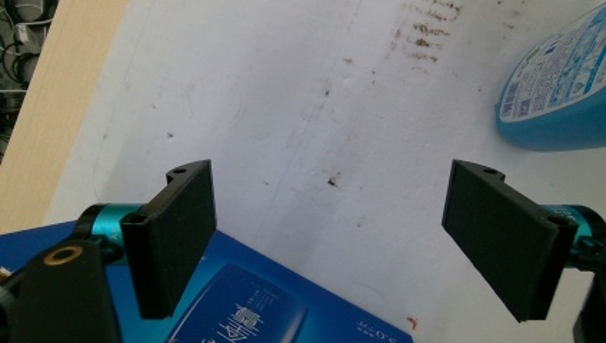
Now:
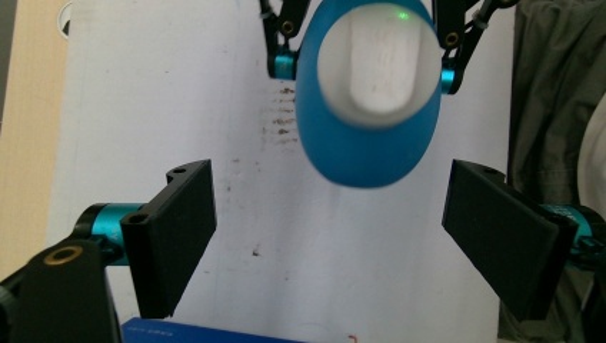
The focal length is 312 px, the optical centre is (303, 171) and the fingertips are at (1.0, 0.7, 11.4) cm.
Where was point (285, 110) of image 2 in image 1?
[435, 16]
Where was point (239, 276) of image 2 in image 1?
[303, 202]
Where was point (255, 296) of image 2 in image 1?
[313, 231]
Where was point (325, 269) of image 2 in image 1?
[410, 231]
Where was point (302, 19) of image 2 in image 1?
out of view
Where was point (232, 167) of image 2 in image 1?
[340, 68]
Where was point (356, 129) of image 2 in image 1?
out of view
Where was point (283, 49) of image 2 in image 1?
out of view
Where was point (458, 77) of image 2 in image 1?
out of view
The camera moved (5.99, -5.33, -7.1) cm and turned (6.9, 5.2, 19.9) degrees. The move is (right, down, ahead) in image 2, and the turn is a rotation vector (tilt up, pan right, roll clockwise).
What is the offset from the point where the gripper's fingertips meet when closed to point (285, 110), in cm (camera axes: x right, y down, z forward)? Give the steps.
Match in image 1: (435, 16)
Lens distortion: small
Corrected for the turn = (435, 16) rotated by (-6.9, -5.2, -19.9) degrees = (348, 35)
Disparity in y = 35 - 110 = -75 px
Pixels from centre = 35 - 171 = -136 px
Depth = (focal length * move down - pixels from centre * move ahead) / disparity = (312 * (-5.33) - (-136) * (-7.1)) / (-75) = (-1662.96 - 965.6) / (-75) = -2628.56 / (-75) = 35.0 cm
Right of the camera = (x - centre x) * depth / focal length = (285 - 303) * 35.0 / 312 = -2.0 cm
Down from the camera = (y - centre y) * depth / focal length = (110 - 171) * 35.0 / 312 = -6.8 cm
From the fingertips = (right, down, depth) - fingertips = (-2.0, -6.8, 35.0) - (1.0, 0.7, 11.4) = (-3.0, -7.5, 23.6) cm
Would the fingertips close on that exact spot? no
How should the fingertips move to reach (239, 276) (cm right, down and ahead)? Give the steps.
Match in image 1: (303, 202)
Lens distortion: small
Corrected for the turn = (303, 202) rotated by (-6.9, -5.2, -19.9) degrees = (292, 243)
Disparity in x = 292 - 239 = 53 px
Pixels from centre = 292 - 303 = -11 px
Depth = (focal length * move right - pixels from centre * move ahead) / disparity = (312 * 5.99 - (-11) * (-7.1)) / 53 = (1868.88 - 78.1) / 53 = 1790.78 / 53 = 33.8 cm
Right of the camera = (x - centre x) * depth / focal length = (239 - 303) * 33.8 / 312 = -6.9 cm
Down from the camera = (y - centre y) * depth / focal length = (276 - 171) * 33.8 / 312 = 11.4 cm
From the fingertips = (right, down, depth) - fingertips = (-6.9, 11.4, 33.8) - (1.0, 0.7, 11.4) = (-7.9, 10.7, 22.4) cm
Would the fingertips close on that exact spot? no
